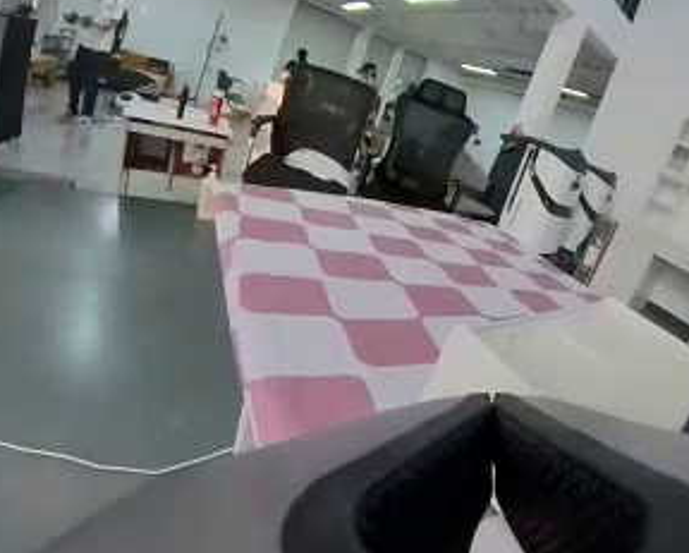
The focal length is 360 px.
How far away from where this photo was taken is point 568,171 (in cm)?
218.0

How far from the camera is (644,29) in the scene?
222.4 cm

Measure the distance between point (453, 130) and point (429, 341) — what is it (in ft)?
6.683

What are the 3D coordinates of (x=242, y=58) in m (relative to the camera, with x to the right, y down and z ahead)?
(-1.813, -3.304, 5.406)

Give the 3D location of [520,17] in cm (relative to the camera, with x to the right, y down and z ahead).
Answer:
(179.5, -296.9, 314.3)

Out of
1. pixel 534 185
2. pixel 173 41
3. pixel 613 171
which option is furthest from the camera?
pixel 173 41

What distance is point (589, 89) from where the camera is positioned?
3848 mm

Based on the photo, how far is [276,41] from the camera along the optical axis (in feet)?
17.404

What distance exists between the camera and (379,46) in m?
4.698

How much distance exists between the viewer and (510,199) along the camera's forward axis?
2.420 metres

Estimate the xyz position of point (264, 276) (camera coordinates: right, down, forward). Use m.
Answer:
(-0.078, 0.001, 0.378)

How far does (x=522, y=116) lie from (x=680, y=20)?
198.5cm

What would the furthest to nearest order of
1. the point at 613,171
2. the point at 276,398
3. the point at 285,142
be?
the point at 613,171 > the point at 285,142 > the point at 276,398

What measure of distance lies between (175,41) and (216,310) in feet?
18.014

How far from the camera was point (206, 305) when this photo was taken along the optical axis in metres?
1.610

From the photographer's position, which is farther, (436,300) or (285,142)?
(285,142)

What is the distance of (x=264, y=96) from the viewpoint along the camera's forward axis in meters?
5.716

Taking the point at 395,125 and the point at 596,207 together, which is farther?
the point at 596,207

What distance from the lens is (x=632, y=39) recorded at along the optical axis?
2354mm

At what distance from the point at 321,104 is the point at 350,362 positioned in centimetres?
187.7

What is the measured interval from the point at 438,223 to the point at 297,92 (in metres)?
1.556

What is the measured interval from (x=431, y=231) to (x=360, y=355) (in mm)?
382

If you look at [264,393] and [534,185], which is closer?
[264,393]
